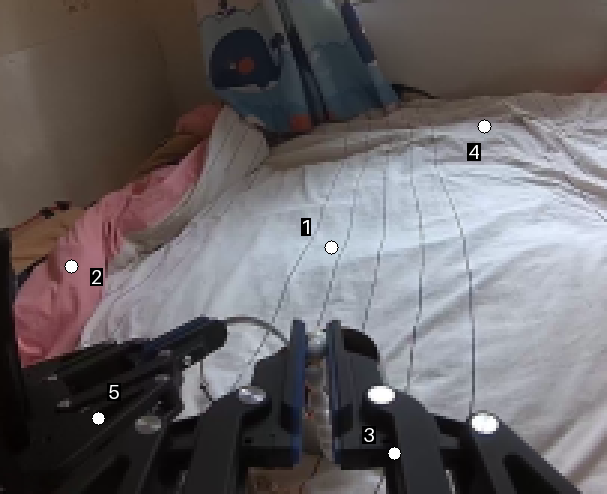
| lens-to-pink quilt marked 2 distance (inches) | 17 |
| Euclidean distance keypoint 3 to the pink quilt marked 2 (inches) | 22 |
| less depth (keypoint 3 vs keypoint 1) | keypoint 3 |
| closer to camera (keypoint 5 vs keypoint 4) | keypoint 5 |
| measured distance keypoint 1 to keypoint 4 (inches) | 20 |
